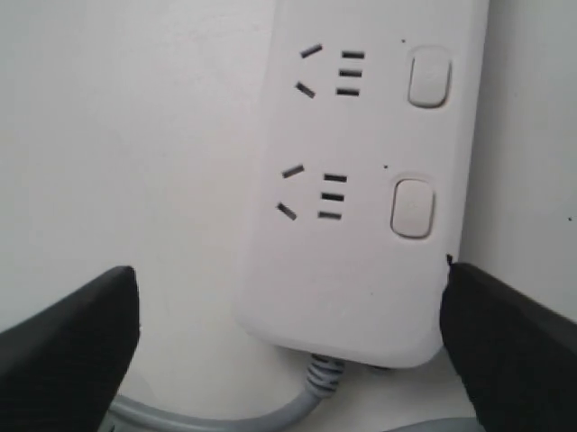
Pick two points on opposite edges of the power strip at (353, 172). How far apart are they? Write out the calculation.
Real span ≈ 6.4 cm
Edges: (262, 161), (465, 187)
Span in pixels = √((465 − 262)² + (187 − 161)²) = 205 px
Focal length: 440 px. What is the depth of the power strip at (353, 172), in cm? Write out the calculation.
Depth = focal length × real span / span in pixels = 440 × 6.4 / 205 = 13.7 cm
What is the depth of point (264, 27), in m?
0.186
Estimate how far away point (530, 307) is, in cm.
9.2
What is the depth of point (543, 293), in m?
0.156
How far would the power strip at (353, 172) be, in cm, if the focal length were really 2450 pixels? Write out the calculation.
Depth = focal length × real span / span in pixels = 2450 × 6.4 / 205 = 76.5 cm
